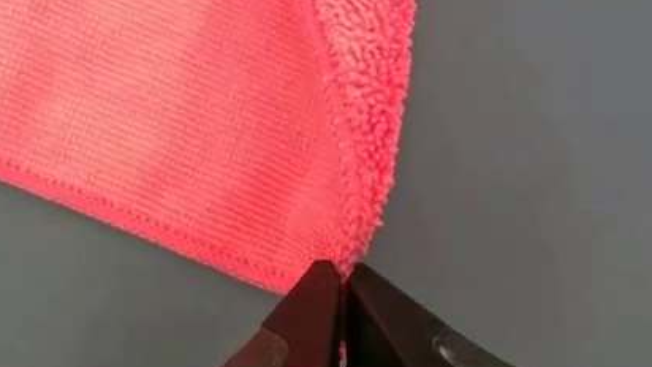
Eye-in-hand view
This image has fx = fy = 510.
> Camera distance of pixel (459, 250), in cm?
14.9 centimeters.
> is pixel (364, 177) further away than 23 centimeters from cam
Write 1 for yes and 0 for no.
0
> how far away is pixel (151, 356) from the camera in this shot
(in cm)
13.4 centimeters.
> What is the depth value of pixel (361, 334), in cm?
8.5 centimeters.
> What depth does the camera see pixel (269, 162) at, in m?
0.127 meters.
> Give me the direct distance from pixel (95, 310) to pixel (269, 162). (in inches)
2.5 inches.
